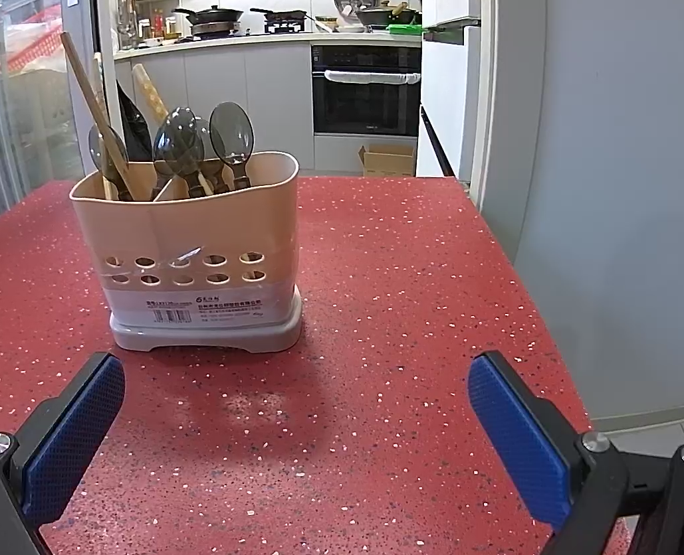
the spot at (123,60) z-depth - 183.1 centimeters
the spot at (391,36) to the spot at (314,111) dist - 55.0 centimeters
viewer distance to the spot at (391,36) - 166.0 centimeters
